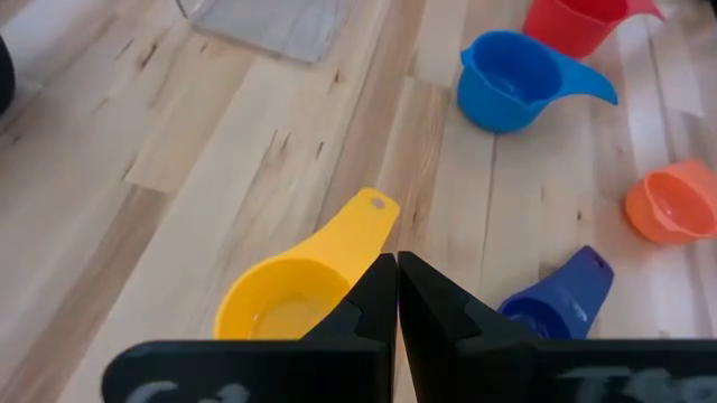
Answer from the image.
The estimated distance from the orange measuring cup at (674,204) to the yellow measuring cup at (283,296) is 31.7 cm.
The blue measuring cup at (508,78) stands 4.9 cm high.
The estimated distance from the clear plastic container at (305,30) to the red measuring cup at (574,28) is 25.4 cm.
